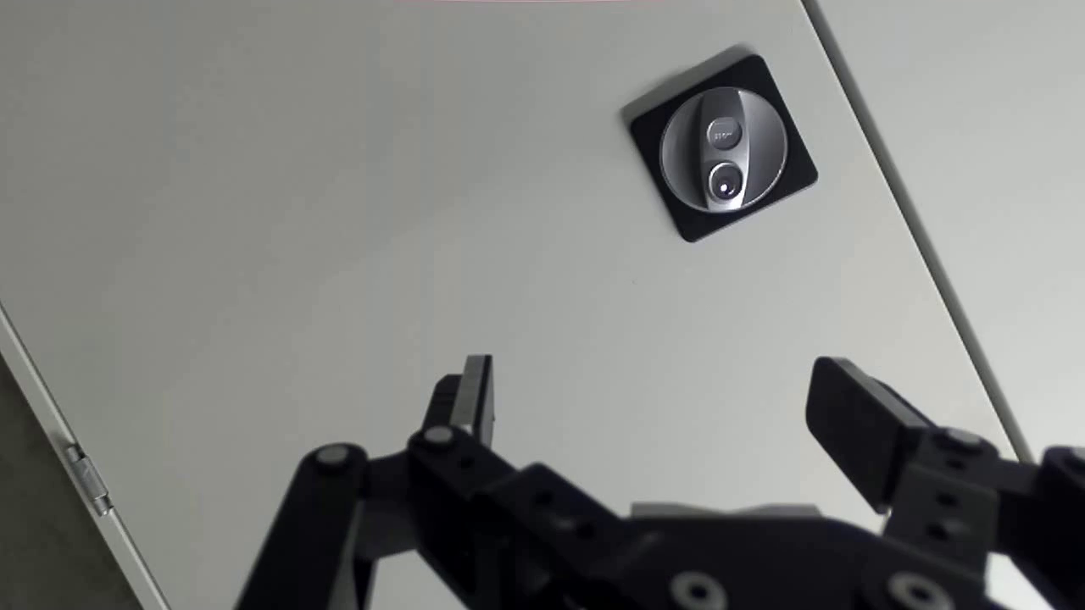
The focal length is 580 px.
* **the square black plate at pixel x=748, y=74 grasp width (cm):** 8.7
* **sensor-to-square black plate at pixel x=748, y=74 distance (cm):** 34.6
